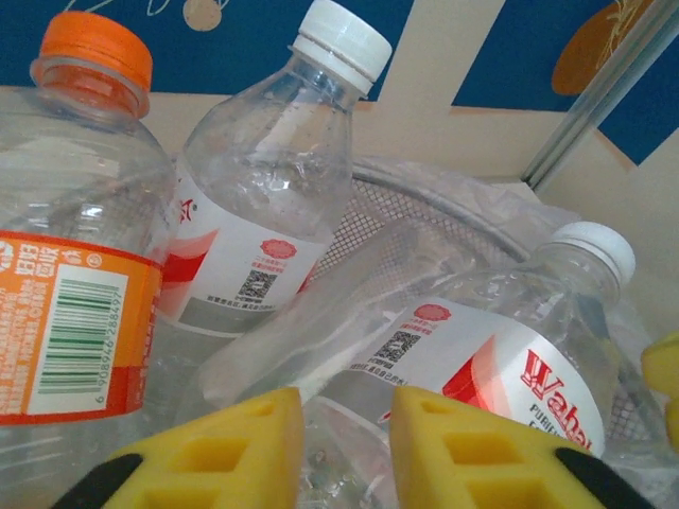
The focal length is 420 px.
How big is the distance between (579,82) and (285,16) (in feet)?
1.626

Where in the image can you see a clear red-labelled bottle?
[499, 371]

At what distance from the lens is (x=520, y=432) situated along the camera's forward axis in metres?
0.069

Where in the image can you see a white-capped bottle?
[265,190]

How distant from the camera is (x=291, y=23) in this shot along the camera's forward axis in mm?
438

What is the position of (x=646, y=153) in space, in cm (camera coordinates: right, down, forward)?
(47.6, -15.6, 64.1)

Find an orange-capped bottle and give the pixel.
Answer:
(75, 265)

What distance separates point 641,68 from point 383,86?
41.6 cm

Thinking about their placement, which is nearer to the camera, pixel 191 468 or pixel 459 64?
pixel 191 468

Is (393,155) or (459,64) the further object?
(393,155)

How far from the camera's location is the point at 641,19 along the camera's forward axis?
598 mm

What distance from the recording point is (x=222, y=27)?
0.418 meters

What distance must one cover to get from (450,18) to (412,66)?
0.224 ft

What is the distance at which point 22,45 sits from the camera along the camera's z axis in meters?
0.373

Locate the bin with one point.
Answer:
(424, 196)

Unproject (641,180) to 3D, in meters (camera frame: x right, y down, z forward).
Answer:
(0.475, -0.115, 0.651)

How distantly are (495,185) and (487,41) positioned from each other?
0.266 m

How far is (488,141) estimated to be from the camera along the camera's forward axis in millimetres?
698

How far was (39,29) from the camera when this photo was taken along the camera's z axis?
14.47 inches

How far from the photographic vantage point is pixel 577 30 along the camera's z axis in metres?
0.573

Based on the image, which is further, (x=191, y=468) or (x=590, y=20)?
(x=590, y=20)
